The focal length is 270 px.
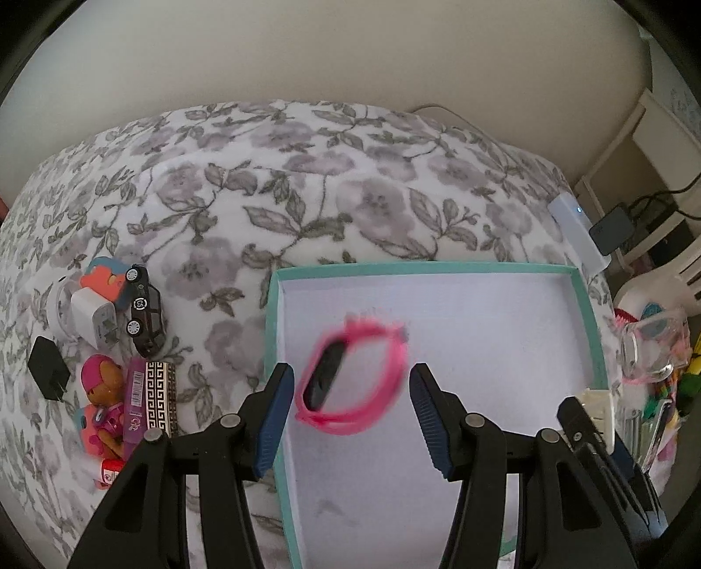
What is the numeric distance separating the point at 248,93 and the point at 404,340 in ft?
1.394

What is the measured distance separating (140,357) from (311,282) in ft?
0.501

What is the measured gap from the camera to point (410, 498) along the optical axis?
146 mm

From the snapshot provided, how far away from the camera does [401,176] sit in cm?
25.6

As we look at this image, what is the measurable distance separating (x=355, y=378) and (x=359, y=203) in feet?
0.498

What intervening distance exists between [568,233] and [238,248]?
0.386 metres

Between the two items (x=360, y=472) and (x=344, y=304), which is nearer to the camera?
(x=360, y=472)

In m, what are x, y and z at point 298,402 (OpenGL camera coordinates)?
(-0.034, -0.067, -0.167)

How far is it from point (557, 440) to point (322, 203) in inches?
9.25

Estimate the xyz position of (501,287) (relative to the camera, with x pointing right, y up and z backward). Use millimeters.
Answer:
(135, 12, -213)

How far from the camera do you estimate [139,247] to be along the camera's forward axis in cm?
19.9

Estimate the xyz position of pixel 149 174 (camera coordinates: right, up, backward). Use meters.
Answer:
(-0.241, 0.152, -0.231)

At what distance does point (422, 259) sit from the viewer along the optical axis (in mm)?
221

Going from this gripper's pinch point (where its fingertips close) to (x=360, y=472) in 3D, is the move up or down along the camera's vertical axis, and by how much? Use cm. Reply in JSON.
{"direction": "down", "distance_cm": 7.8}

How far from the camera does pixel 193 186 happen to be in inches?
8.95

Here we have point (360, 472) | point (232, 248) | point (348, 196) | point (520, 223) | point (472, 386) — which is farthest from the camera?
point (520, 223)

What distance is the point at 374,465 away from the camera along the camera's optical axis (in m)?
0.155

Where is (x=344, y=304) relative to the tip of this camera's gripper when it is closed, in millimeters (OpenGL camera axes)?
(-3, 32, -63)

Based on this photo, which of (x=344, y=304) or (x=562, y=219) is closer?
(x=344, y=304)

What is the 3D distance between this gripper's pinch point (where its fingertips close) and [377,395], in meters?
0.054

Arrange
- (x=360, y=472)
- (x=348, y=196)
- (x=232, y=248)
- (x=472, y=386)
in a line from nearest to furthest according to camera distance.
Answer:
(x=360, y=472), (x=472, y=386), (x=232, y=248), (x=348, y=196)

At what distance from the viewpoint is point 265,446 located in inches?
2.76

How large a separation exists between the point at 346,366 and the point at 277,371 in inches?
3.21

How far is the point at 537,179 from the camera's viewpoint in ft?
0.991

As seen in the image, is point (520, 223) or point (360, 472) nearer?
point (360, 472)

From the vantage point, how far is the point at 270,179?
233 mm

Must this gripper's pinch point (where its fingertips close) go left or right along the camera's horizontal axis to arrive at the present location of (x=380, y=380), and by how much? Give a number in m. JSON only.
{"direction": "right", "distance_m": 0.021}
